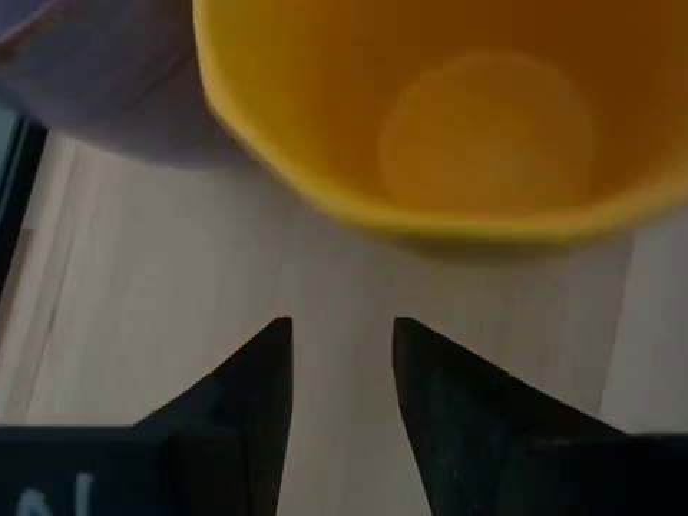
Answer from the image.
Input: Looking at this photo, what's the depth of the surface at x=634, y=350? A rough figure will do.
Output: 0.26 m
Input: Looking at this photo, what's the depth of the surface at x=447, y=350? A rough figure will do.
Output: 0.09 m
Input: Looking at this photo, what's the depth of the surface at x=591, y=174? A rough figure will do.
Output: 0.14 m
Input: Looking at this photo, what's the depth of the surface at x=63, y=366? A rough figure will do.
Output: 0.35 m
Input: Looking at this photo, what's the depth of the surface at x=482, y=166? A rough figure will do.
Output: 0.15 m
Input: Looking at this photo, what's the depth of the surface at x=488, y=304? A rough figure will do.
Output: 0.28 m
